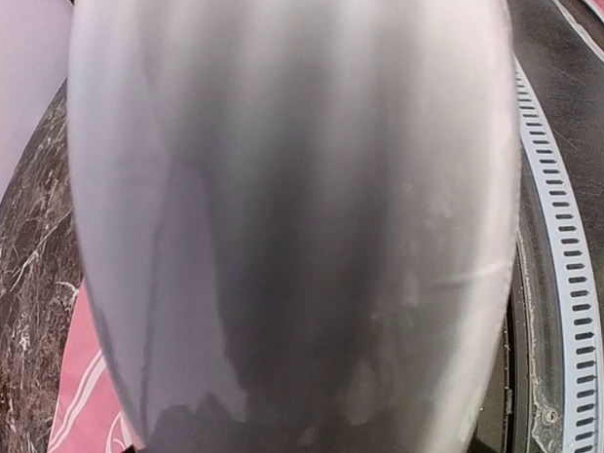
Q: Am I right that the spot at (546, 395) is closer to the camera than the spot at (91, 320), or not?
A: Yes.
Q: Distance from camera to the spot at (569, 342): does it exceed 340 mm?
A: No.
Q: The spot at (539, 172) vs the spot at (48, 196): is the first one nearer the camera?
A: Yes.
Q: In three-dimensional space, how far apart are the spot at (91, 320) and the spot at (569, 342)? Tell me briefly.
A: Straight-line distance, the spot at (91, 320) to the spot at (569, 342): 400 mm.
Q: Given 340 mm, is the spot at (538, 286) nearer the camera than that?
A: Yes.
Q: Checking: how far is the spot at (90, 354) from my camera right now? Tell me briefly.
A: The camera sees the spot at (90, 354) at a depth of 248 mm.
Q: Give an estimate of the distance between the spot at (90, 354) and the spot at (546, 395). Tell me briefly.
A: The distance separating the spot at (90, 354) and the spot at (546, 395) is roughly 373 mm.
